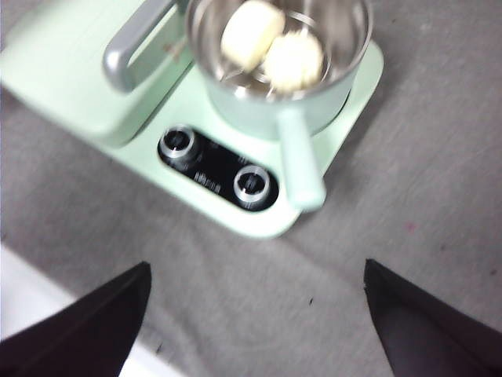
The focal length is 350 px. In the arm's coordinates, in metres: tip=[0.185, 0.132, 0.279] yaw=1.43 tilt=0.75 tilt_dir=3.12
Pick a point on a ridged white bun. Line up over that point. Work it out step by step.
Ridged white bun: at (294, 62)
Going straight down, the gripper lands at: (283, 307)
Gap right in the picture: about 0.017 m
Gap up in the picture: about 0.196 m
Picture right, in the arm's axes = (cos(yaw), sin(yaw)) = (cos(1.43), sin(1.43)) = (0.140, 0.990)
Picture up, in the arm's axes = (-sin(yaw), cos(yaw)) = (-0.990, 0.140)
Move = gap right * picture right + gap up * picture up = 0.017 * (0.140, 0.990) + 0.196 * (-0.990, 0.140) = (-0.192, 0.044) m
Goal = tip + move = (0.185, 0.132) + (-0.192, 0.044) = (-0.007, 0.176) m
Distance to move = sqrt((-0.192)^2 + 0.044^2) = 0.197 m
Lined up already (within 0.02 m)? 0.197 >= 0.02, so no
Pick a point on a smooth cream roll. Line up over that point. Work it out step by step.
Smooth cream roll: at (251, 33)
Going straight down, the gripper lands at: (283, 307)
Gap right in the picture: about -0.020 m
Gap up in the picture: about 0.220 m
Picture right, in the arm's axes = (cos(yaw), sin(yaw)) = (cos(1.43), sin(1.43)) = (0.140, 0.990)
Picture up, in the arm's axes = (-sin(yaw), cos(yaw)) = (-0.990, 0.140)
Move = gap right * picture right + gap up * picture up = -0.020 * (0.140, 0.990) + 0.220 * (-0.990, 0.140) = (-0.221, 0.011) m
Goal = tip + move = (0.185, 0.132) + (-0.221, 0.011) = (-0.036, 0.143) m
Distance to move = sqrt((-0.221)^2 + 0.011^2) = 0.221 m
Lined up already (within 0.02 m)? 0.221 >= 0.02, so no
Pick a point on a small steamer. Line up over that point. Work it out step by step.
Small steamer: at (267, 110)
Going straight down, the gripper lands at: (283, 307)
Gap right in the picture: about -0.007 m
Gap up in the picture: about 0.149 m
Picture right, in the arm's axes = (cos(yaw), sin(yaw)) = (cos(1.43), sin(1.43)) = (0.140, 0.990)
Picture up, in the arm's axes = (-sin(yaw), cos(yaw)) = (-0.990, 0.140)
Move = gap right * picture right + gap up * picture up = -0.007 * (0.140, 0.990) + 0.149 * (-0.990, 0.140) = (-0.148, 0.014) m
Goal = tip + move = (0.185, 0.132) + (-0.148, 0.014) = (0.037, 0.146) m
Distance to move = sqrt((-0.148)^2 + 0.014^2) = 0.149 m
Lined up already (within 0.02 m)? 0.149 >= 0.02, so no
